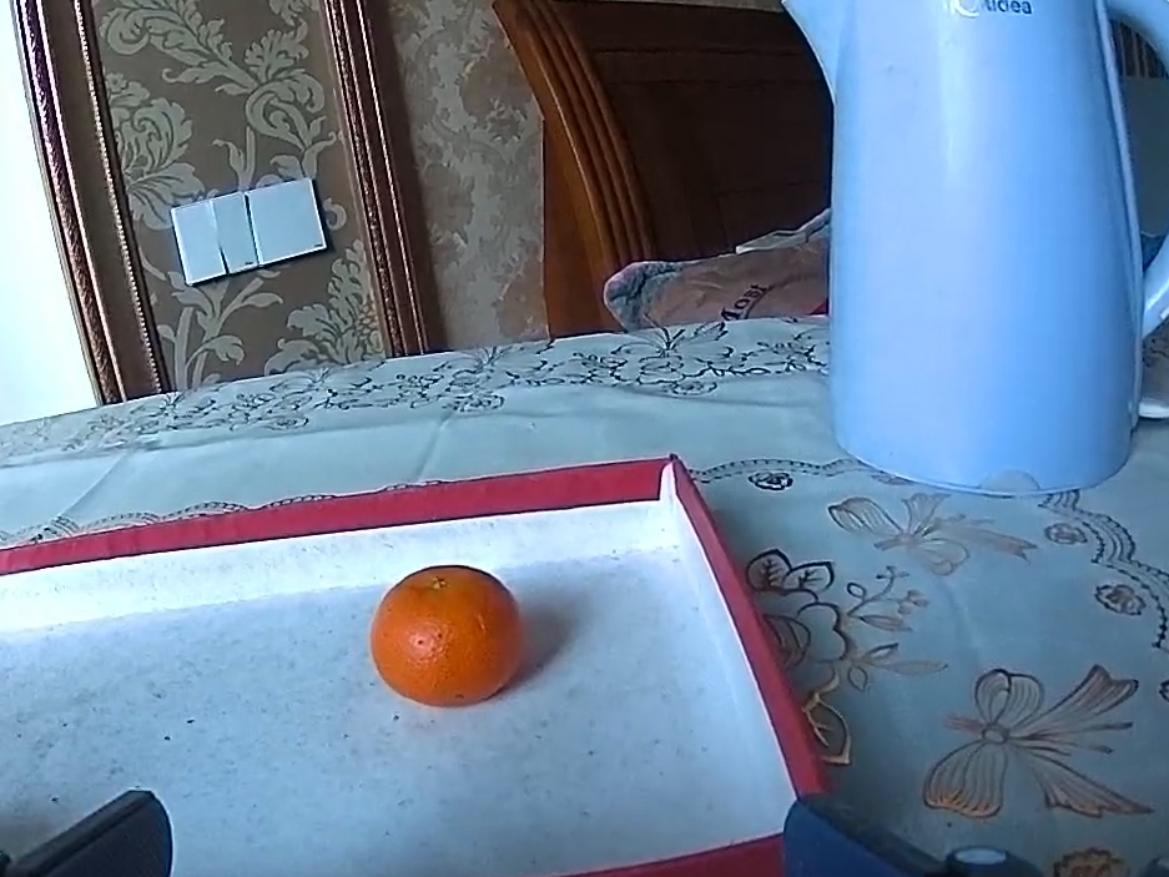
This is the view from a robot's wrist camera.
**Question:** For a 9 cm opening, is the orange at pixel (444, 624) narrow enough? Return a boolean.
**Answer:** true

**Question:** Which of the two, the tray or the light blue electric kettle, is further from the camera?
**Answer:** the light blue electric kettle

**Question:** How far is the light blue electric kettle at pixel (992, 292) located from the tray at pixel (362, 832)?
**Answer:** approx. 31 cm

